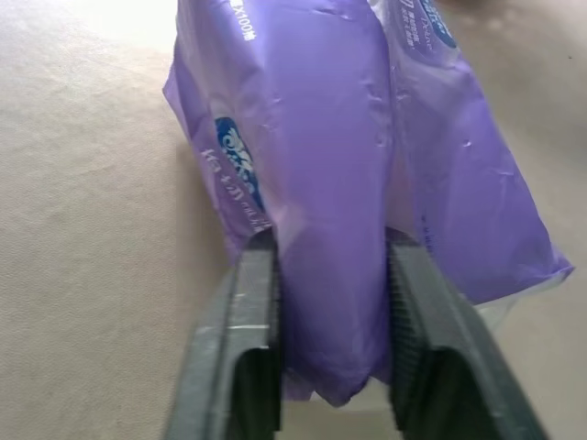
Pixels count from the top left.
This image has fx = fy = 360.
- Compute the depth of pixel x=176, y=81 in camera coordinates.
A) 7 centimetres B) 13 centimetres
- B) 13 centimetres
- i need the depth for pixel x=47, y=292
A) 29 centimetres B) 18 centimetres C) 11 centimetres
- C) 11 centimetres
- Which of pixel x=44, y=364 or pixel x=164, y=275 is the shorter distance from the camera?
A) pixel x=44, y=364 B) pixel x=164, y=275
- A) pixel x=44, y=364
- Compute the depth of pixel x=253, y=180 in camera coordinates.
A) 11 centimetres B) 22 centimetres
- A) 11 centimetres
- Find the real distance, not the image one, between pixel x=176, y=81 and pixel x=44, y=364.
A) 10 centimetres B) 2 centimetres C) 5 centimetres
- A) 10 centimetres
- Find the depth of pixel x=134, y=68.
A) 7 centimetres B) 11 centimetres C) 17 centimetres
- C) 17 centimetres
